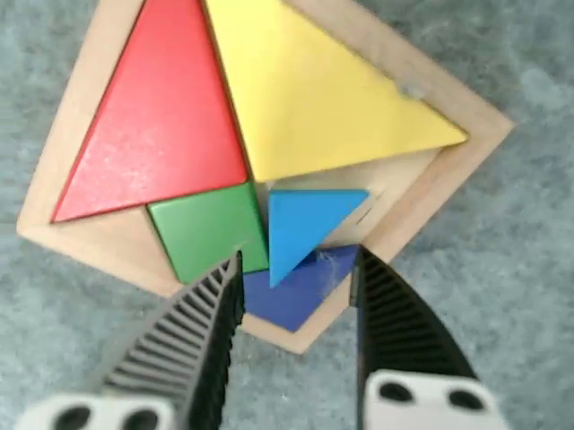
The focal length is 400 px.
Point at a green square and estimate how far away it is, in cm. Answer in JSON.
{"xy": [206, 228], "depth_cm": 14.3}
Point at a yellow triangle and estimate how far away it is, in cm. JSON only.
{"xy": [314, 90], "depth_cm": 12.3}
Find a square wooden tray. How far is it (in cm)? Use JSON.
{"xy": [73, 134], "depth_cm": 12.7}
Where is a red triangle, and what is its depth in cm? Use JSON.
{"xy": [152, 124], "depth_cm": 12.5}
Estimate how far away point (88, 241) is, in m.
0.145
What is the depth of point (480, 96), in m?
0.134
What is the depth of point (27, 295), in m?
0.168
